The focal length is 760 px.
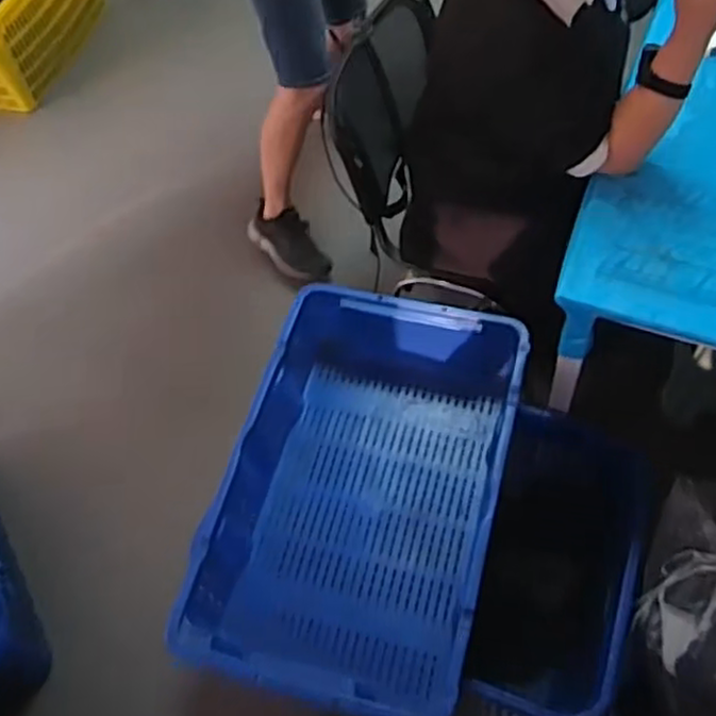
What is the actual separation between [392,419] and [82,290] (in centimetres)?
117.9

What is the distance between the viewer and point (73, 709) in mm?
1740

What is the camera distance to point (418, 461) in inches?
56.84

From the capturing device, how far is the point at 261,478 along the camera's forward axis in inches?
56.73

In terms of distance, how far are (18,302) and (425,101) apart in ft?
4.563

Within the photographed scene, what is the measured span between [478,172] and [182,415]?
1149 mm

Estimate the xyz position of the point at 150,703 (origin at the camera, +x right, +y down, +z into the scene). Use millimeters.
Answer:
(-477, 790, 1783)

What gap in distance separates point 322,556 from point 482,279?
63.6 centimetres

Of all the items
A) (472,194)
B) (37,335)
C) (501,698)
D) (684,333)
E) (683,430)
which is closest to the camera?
(684,333)

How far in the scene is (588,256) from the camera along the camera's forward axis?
3.792 feet

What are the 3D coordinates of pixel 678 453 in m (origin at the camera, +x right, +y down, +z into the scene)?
(0.744, 0.220, 1.779)

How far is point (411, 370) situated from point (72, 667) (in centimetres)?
105.3

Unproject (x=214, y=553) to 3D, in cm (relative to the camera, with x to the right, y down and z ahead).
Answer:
(-23.4, 31.6, 124.8)

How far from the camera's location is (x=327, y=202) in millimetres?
2050

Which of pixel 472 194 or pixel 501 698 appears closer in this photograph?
pixel 501 698

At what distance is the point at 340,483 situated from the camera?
145.0 centimetres

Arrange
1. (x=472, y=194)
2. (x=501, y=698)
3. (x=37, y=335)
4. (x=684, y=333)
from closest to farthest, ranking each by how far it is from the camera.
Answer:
(x=684, y=333) < (x=501, y=698) < (x=472, y=194) < (x=37, y=335)

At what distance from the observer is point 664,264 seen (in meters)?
1.116

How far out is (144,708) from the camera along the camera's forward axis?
1777 millimetres

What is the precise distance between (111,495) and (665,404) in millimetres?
1501

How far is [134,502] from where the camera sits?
2.164 metres

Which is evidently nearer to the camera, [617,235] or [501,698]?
[617,235]
